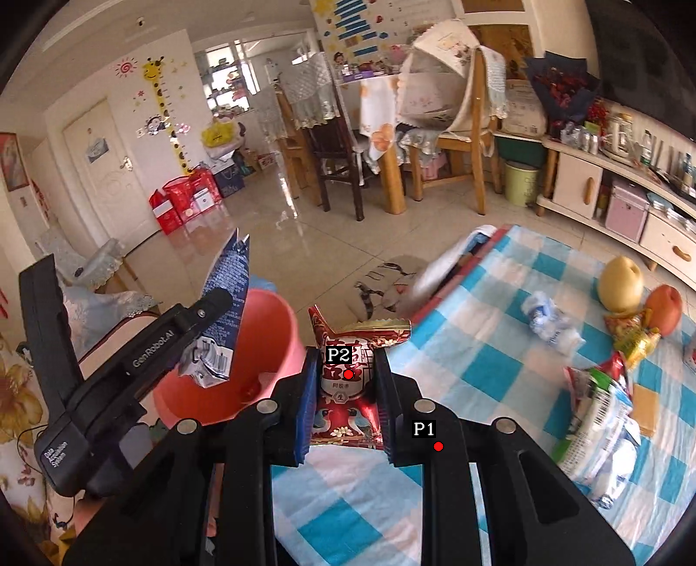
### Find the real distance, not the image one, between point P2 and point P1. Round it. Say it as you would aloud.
Five centimetres.

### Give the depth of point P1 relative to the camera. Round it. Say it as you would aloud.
Six centimetres.

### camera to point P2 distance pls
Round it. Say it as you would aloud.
Eleven centimetres.

